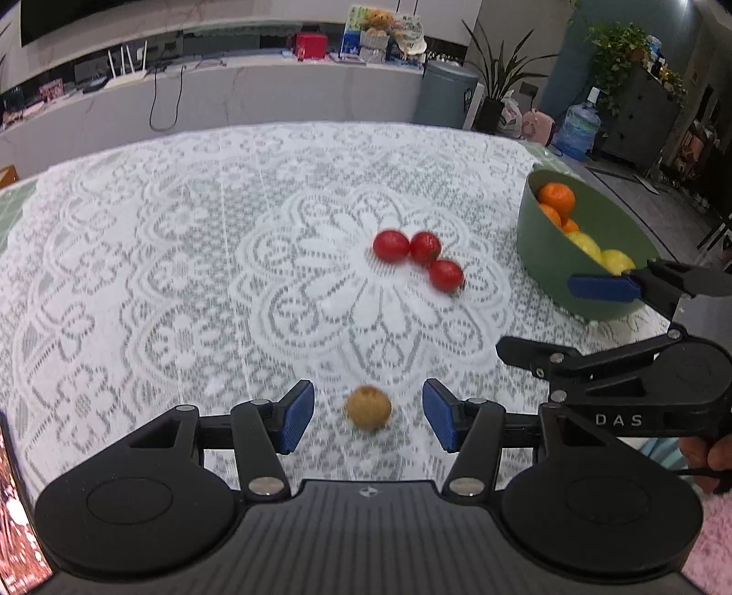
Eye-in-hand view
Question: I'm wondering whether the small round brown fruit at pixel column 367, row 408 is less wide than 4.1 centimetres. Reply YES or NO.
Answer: YES

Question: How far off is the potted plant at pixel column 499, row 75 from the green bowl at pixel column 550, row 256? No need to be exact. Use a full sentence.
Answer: Measured point to point, the green bowl at pixel column 550, row 256 and the potted plant at pixel column 499, row 75 are 190 centimetres apart.

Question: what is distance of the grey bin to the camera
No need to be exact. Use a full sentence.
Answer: From where the picture was taken, the grey bin is about 125 centimetres away.

